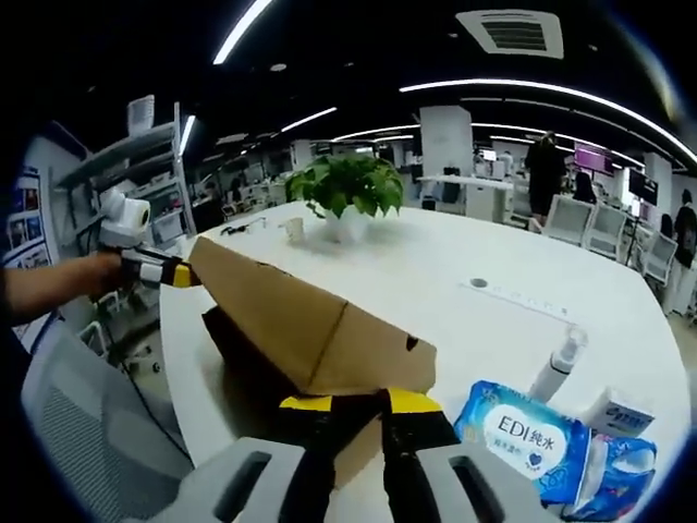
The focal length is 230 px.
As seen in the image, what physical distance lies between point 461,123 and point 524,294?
5703 millimetres

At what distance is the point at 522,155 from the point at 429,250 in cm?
635.3

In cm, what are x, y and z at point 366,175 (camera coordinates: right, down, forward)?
(2.0, -29.8, 62.0)

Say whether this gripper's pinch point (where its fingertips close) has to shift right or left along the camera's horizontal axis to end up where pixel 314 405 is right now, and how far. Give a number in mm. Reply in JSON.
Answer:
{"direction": "left", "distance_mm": 29}

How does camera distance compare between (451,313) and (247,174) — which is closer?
(451,313)

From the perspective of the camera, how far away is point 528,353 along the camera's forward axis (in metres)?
0.28

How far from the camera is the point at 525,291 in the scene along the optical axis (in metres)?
0.42

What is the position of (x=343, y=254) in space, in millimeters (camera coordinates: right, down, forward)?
(-46, -72, 671)

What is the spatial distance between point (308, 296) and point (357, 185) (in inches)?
24.11

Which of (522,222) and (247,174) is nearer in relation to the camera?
(522,222)

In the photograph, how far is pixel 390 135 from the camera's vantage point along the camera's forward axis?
5260mm

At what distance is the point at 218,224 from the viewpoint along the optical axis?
2.44 meters

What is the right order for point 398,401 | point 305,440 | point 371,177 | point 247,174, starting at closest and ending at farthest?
point 305,440, point 398,401, point 371,177, point 247,174

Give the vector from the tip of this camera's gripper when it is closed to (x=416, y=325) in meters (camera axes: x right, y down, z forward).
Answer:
(0.084, 0.022, 0.245)

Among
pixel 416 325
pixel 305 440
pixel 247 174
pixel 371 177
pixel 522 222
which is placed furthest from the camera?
pixel 247 174

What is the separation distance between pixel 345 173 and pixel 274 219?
79.0 cm

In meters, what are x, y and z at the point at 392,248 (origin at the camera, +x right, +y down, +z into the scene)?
(0.099, -0.090, 0.680)

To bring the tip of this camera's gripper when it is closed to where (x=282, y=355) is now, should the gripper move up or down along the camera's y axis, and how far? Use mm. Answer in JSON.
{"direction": "up", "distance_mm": 26}

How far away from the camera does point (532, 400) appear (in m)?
0.17

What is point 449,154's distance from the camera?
4.64 m

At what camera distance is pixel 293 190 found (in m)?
0.67

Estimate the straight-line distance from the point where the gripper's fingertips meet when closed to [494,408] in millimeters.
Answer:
163

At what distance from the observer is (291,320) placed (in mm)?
88

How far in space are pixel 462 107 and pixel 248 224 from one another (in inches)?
227.39

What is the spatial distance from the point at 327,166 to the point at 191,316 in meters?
0.53

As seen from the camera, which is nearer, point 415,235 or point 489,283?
point 489,283

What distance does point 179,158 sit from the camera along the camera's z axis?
4.561 ft
